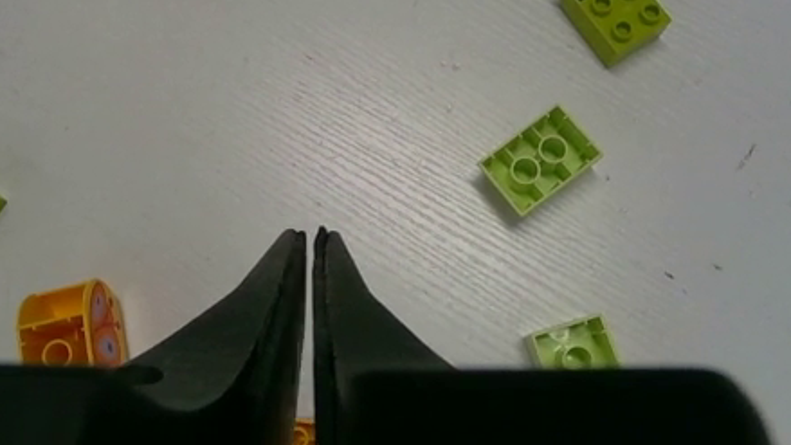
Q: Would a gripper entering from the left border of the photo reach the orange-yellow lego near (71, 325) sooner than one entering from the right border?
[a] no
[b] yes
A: [b]
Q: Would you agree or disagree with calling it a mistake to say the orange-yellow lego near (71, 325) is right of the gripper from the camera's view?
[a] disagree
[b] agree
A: [b]
